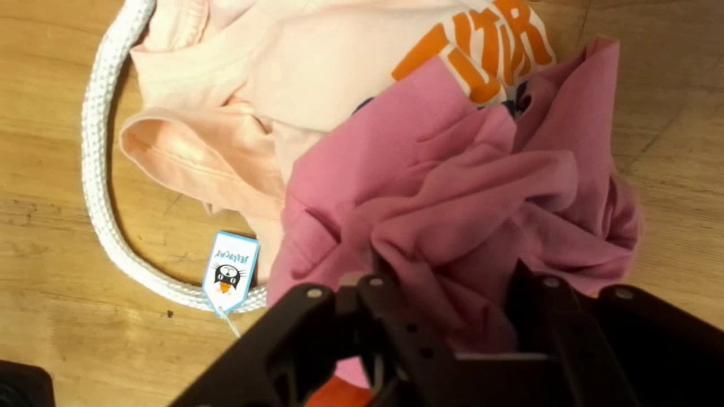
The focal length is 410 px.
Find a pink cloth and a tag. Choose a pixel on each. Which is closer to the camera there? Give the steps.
Pink cloth: at (452, 186), depth ≈ 13.7 cm
Tag: at (229, 271), depth ≈ 27.4 cm
Depths: 13.7 < 27.4
Closer to the camera: pink cloth
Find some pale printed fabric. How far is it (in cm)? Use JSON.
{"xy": [317, 67], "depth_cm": 19.2}
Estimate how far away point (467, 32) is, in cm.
17.4
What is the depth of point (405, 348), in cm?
8.9
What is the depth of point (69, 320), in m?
0.31
